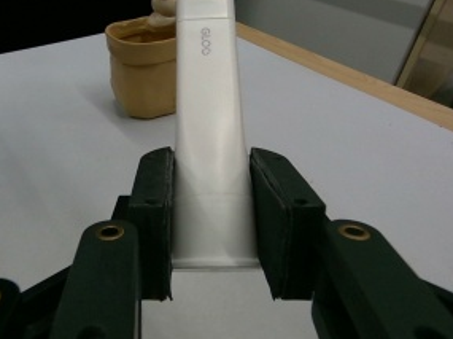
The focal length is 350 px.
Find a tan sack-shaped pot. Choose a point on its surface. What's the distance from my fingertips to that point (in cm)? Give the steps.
Where the fingertips would meet: at (207, 174), depth ≈ 11.2 cm
Tan sack-shaped pot: at (137, 59), depth ≈ 29.1 cm
Forward = object depth - fingertip depth = 29.1 - 11.2 = 17.9 cm
Right of the fingertips ≈ -4.5 cm
Down from the fingertips ≈ -8.6 cm
Straight-line distance = sqrt(forward^2 + right^2 + down^2) = sqrt(17.9^2 + (-4.5)^2 + (-8.6)^2) = 20.4 cm
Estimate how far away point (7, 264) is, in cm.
20.4
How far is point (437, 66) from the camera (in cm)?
142.0
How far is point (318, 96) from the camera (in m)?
0.38
